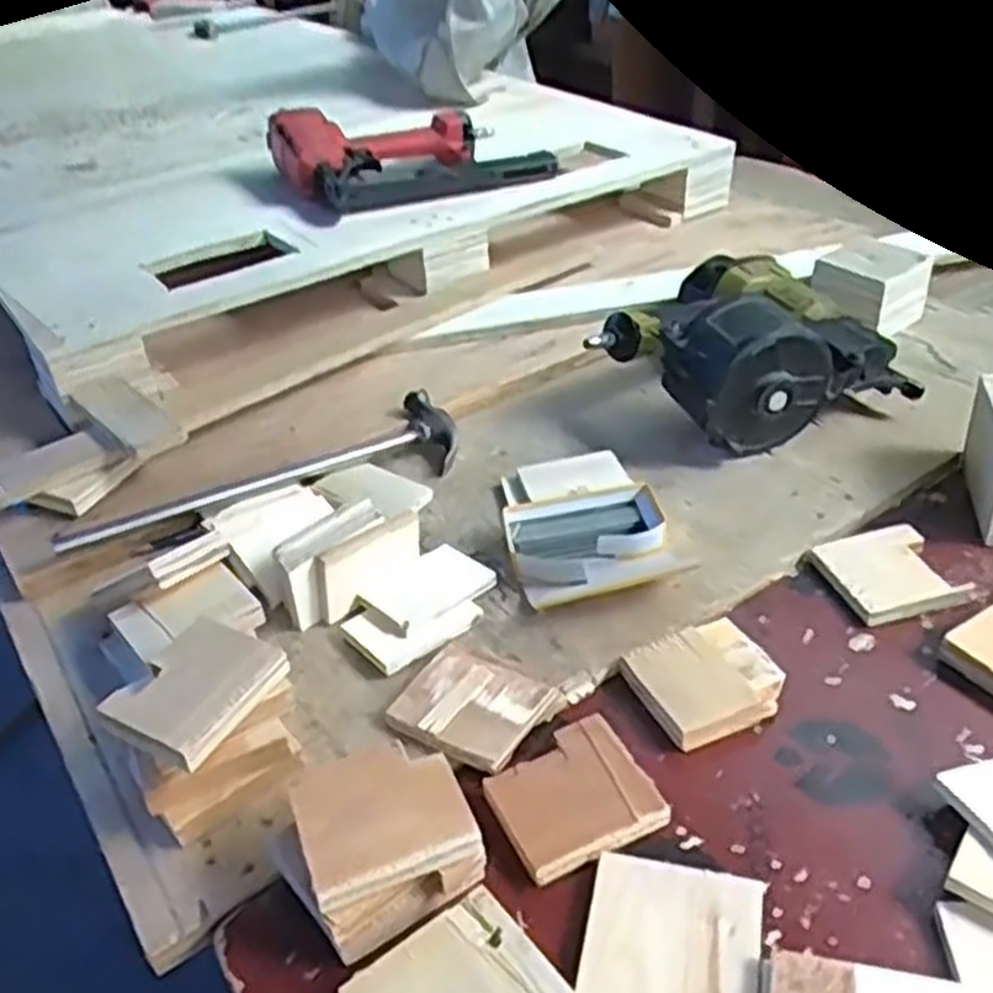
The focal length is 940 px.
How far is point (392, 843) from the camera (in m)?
0.506
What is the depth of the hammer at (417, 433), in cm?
83.3
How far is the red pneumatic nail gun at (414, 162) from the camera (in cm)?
120.6
